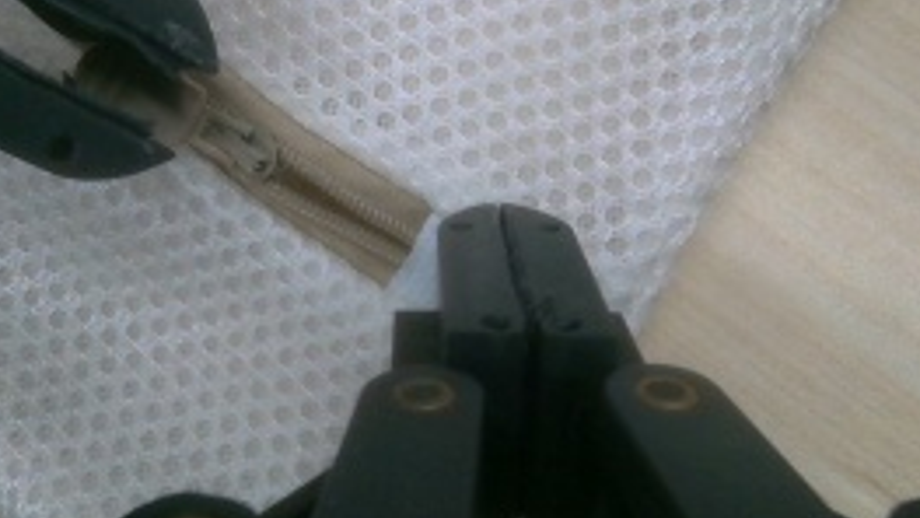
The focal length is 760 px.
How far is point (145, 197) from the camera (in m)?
0.115
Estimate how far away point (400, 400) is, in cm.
6.7
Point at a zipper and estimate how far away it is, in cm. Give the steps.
Position in the image: (211, 117)
Opposite edges: (231, 179), (279, 106)
Size in the image = √((279 - 231)² + (179 - 106)²) = 87 px
True size ≈ 1.3 cm
Distance = focal length × true size / size in the image = 760 × 1.3 / 87 = 11.4 cm
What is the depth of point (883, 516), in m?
0.104
